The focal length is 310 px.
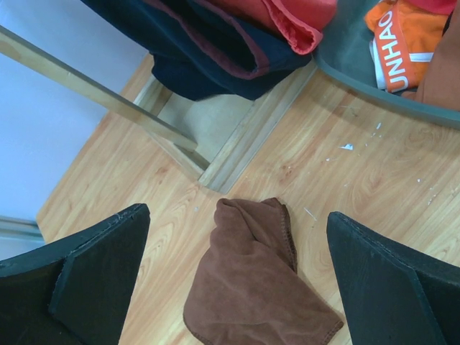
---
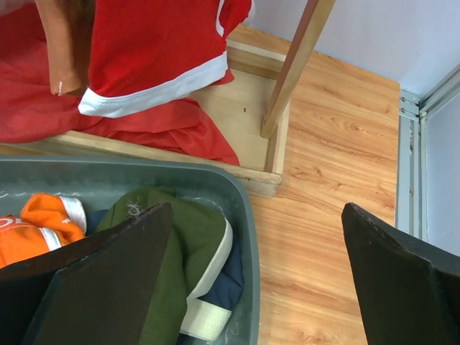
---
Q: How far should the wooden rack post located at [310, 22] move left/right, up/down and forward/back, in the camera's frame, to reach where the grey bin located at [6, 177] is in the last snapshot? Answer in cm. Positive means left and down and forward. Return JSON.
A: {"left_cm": 34.8, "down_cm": 15.3, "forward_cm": 5.9}
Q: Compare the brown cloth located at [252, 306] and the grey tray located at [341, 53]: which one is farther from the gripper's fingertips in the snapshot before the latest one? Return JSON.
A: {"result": "grey tray"}
